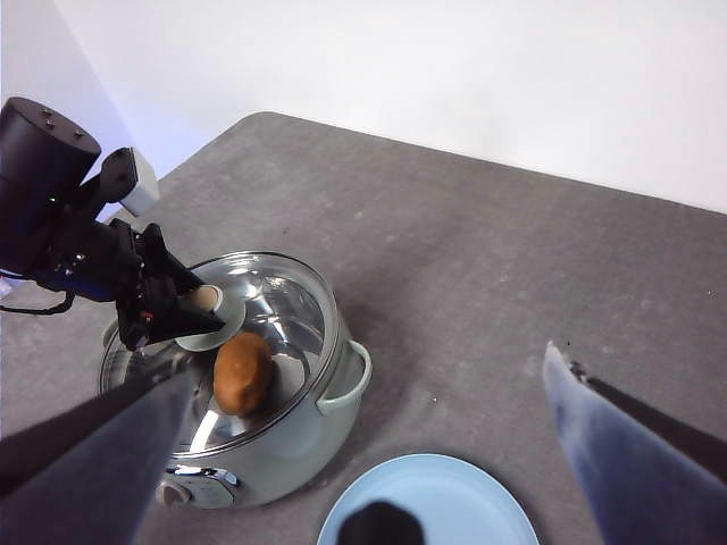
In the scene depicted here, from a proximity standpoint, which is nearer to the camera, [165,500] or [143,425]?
[143,425]

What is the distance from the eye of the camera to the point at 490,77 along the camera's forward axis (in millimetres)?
753

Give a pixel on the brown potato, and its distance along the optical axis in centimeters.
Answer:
[241,372], 50.7 centimeters

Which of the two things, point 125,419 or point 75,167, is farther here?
point 75,167

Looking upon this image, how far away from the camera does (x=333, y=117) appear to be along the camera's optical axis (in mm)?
1003

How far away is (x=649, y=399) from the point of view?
534 mm

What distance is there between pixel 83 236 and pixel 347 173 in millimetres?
569

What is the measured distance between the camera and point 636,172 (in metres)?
0.722

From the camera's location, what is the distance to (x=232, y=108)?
1.163 meters

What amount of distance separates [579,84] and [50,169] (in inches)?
24.59

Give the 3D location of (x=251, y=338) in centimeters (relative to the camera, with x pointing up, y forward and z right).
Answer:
(-7.2, 53.8, -12.7)

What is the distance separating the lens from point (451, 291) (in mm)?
677

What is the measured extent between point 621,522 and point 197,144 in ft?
4.610

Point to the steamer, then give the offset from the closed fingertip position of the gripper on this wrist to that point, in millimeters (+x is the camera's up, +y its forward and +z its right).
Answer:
(285, 449), offset (-134, 326, -78)

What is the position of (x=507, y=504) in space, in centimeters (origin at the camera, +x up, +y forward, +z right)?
(-21.4, 47.1, 12.3)

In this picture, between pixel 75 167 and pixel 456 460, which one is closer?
pixel 75 167

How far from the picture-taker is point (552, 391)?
0.128 meters

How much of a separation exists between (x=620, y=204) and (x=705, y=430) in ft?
1.114

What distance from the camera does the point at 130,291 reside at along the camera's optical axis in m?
0.412
